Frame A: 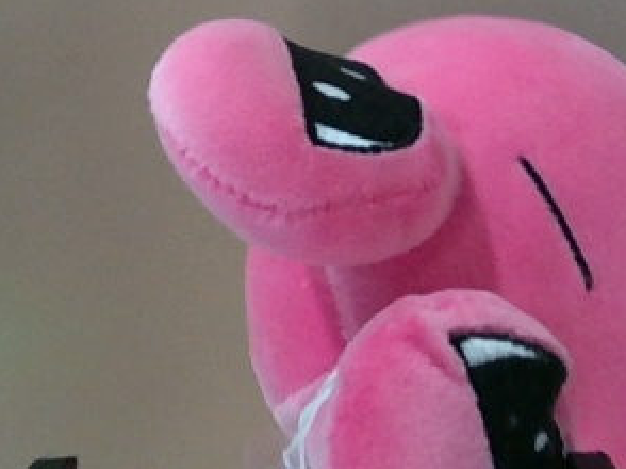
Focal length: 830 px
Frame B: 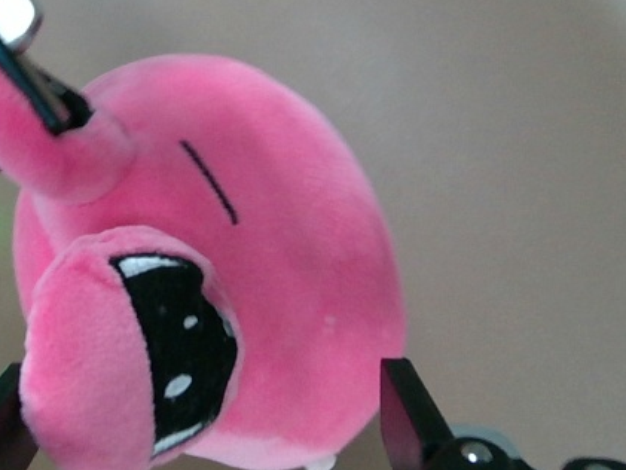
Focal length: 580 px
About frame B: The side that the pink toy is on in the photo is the left.
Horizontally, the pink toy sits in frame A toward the right.
